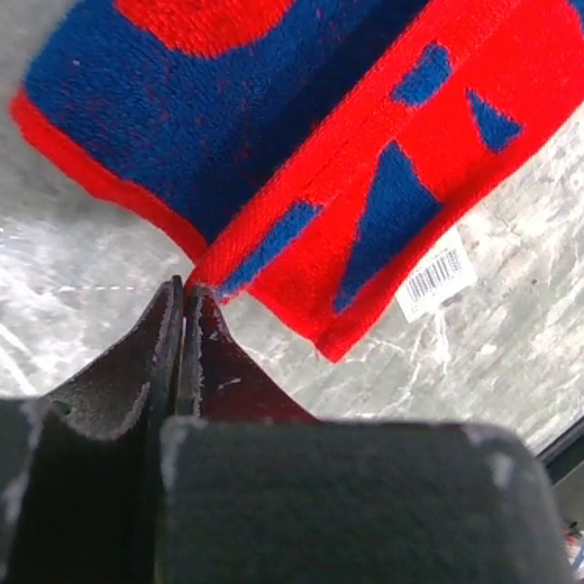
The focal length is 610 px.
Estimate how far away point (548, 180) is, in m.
0.217
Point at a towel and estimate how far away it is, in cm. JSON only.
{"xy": [336, 38], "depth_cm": 15.6}
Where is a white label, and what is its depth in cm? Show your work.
Position in the image: (444, 272)
Endpoints: (399, 300), (466, 254)
Size in the image = √((466 − 399)² + (300 − 254)²) = 81 px
True size ≈ 3.0 cm
Depth = focal length × true size / size in the image = 610 × 3.0 / 81 = 22.6 cm
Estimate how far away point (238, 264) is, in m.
0.154
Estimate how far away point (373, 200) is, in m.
0.183
